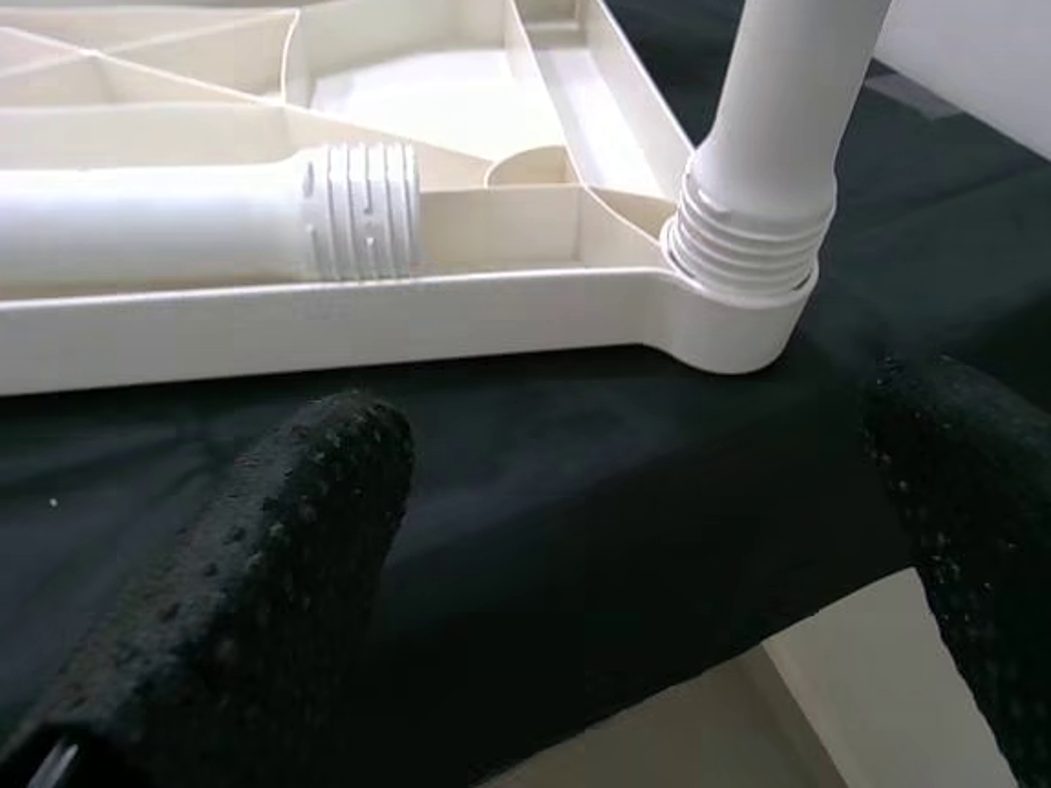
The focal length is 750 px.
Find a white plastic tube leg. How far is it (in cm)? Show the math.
Position in the image: (326, 212)
Opposite edges: (205, 166), (211, 286)
Size in the image = √((211 - 205)² + (286 - 166)²) = 120 px
Physical size ≈ 3.3 cm
Distance from the camera = focal length · physical size / size in the image = 750 · 3.3 / 120 = 20.6 cm
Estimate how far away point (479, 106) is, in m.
0.346
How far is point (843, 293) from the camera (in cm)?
28.1
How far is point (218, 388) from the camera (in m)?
0.214
